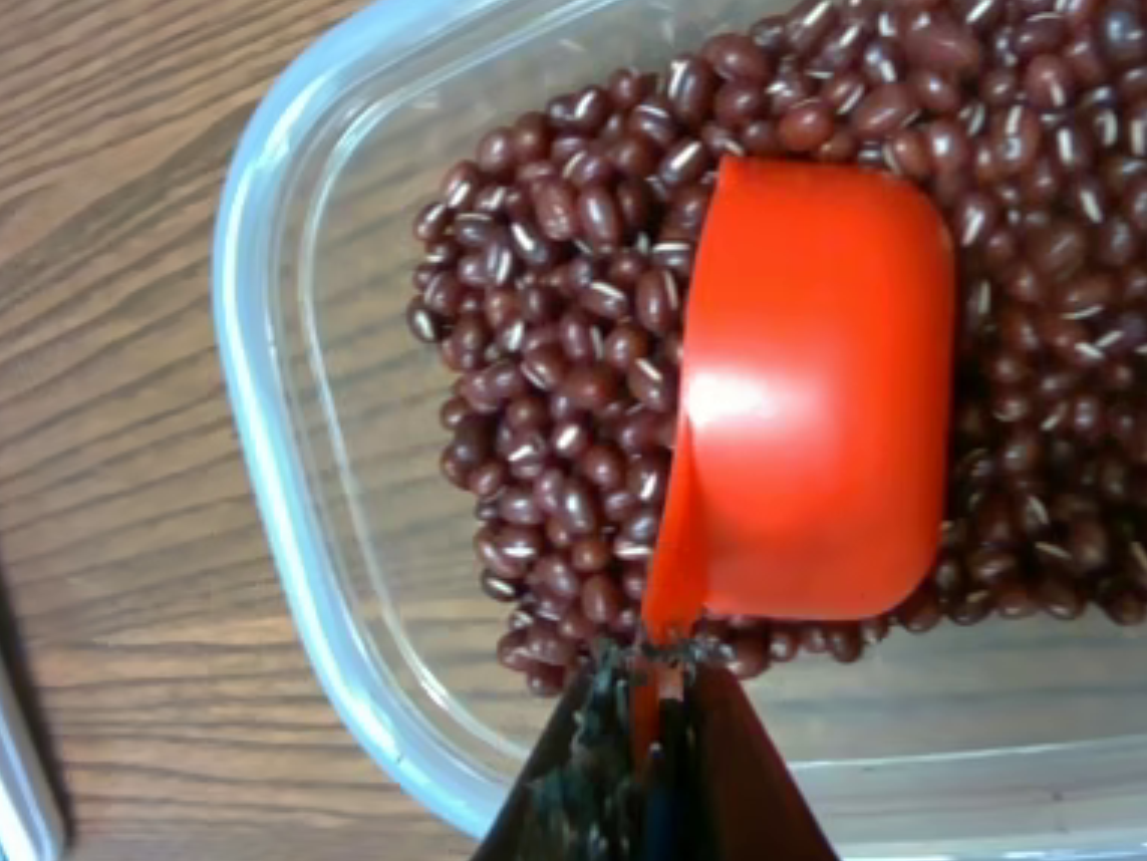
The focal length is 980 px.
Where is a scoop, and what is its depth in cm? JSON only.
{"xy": [820, 317], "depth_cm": 11.1}
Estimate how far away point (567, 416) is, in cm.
14.1
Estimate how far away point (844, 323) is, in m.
0.11
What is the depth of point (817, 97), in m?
0.13
